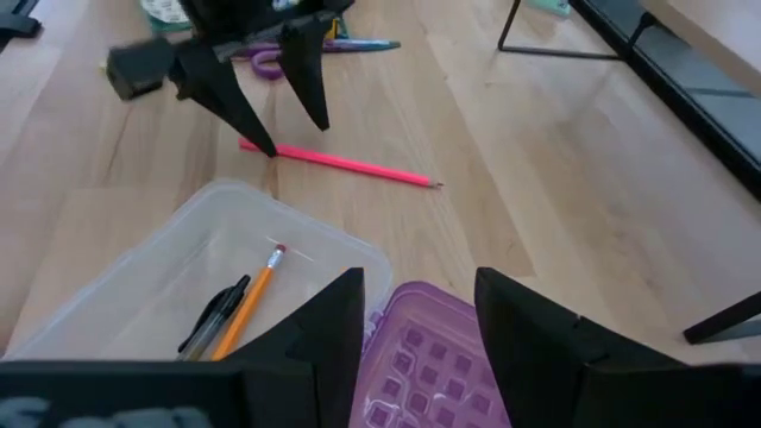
### Tallying items from right to left across the image, does the purple-handled metal scissors located at (263,52) get tallied before the purple lid located at (426,385)?
A. yes B. no
B

### For the purple lid located at (426,385) to have a smaller x coordinate than the purple-handled metal scissors located at (263,52), which way must the x-axis increase across the image: right or left?
A. left B. right
A

### Someone says the orange pencil located at (231,338) is farther from the camera than the purple-handled metal scissors located at (263,52). Are they right?
A. yes B. no
B

### To look directly at the orange pencil located at (231,338), should a person sharing the camera's viewpoint turn right or left?
A. right B. left
B

### After rotating the image 180 degrees, would the purple-handled metal scissors located at (263,52) be shown higher than the orange pencil located at (231,338)?
A. no B. yes
A

### With depth measured from the camera, does `depth(the purple lid located at (426,385)) > depth(the purple-handled metal scissors located at (263,52))` hold?
A. yes B. no
B

